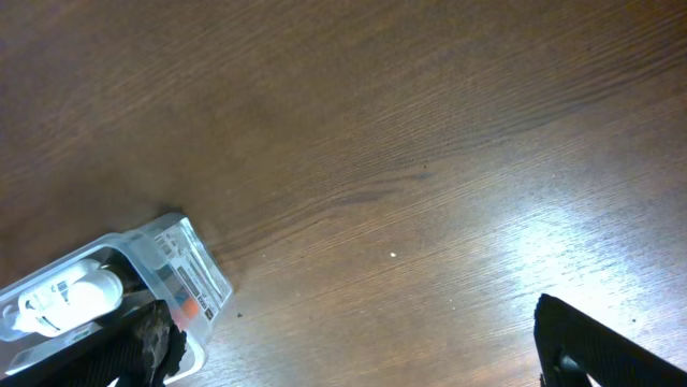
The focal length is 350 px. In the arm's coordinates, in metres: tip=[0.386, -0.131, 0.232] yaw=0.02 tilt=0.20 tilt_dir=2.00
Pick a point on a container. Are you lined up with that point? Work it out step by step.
Container: pixel (165, 253)
Spot straight below the gripper: (362, 167)
Offset right in the image ≈ -0.165 m
Offset up in the image ≈ -0.067 m
Image right, in the arm's axes = (cos(yaw), sin(yaw)) = (cos(0.02), sin(0.02)) = (1.000, 0.020)
Image up, in the arm's axes = (-sin(yaw), cos(yaw)) = (-0.020, 1.000)
Move = offset right * image right + offset up * image up = -0.165 * (1.000, 0.020) + (-0.067) * (-0.020, 1.000) = (-0.164, -0.070) m
Target = tip + move = (0.386, -0.131) + (-0.164, -0.070) = (0.222, -0.201) m
Length of the move = sqrt((-0.164)^2 + (-0.070)^2) = 0.178 m
Lined up (within 0.02 m)? 0.178 >= 0.02, so no
